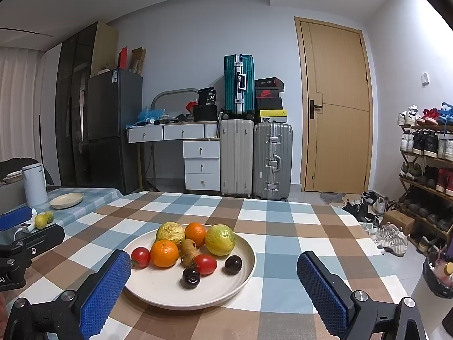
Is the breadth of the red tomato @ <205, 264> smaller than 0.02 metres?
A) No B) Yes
A)

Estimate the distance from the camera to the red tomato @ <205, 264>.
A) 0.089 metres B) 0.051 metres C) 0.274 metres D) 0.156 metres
C)

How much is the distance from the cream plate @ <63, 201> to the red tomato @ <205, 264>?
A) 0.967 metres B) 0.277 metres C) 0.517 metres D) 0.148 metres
A)

